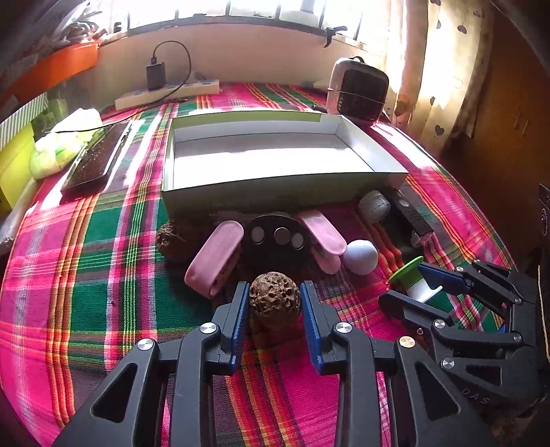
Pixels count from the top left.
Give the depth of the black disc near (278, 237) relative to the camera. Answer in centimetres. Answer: Roughly 12.8 centimetres.
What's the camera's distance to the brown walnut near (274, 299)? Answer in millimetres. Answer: Roughly 102 millimetres.
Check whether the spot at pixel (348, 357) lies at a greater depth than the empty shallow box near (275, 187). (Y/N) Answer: N.
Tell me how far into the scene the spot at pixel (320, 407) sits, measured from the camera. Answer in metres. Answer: Roughly 0.087 metres.
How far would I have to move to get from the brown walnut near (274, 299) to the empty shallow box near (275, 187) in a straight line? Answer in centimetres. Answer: Roughly 8.5 centimetres.
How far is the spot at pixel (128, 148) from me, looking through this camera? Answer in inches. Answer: Roughly 8.6 inches.
